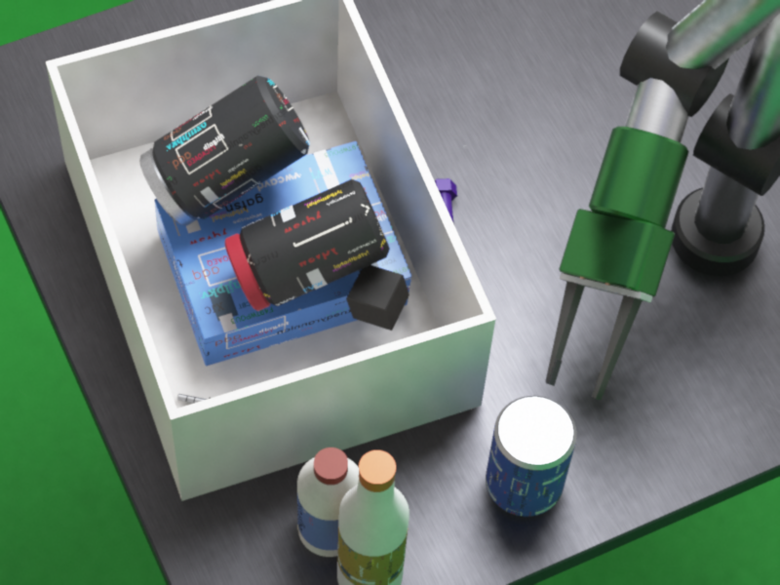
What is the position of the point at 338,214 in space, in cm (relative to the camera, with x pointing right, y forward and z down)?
(-4.6, 179.6, -7.1)

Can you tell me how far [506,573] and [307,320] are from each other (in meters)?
0.308

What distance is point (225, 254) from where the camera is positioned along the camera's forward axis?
6.206 ft

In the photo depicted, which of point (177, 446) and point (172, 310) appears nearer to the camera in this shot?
point (177, 446)

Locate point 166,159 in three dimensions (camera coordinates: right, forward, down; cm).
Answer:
(-20.8, 183.5, -12.3)

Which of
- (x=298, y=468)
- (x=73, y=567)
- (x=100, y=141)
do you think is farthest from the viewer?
(x=73, y=567)

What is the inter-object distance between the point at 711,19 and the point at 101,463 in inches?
56.95

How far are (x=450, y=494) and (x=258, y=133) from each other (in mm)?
381

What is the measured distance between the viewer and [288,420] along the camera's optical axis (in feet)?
5.823

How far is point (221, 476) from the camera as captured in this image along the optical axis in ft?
5.983

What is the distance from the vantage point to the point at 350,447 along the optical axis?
1.871 m

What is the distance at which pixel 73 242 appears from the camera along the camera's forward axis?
1.974 m

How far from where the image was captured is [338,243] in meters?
1.796

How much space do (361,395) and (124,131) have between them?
0.413 m

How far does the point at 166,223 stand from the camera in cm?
190.3

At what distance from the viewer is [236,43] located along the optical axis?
1943 mm

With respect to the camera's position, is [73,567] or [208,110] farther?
[73,567]
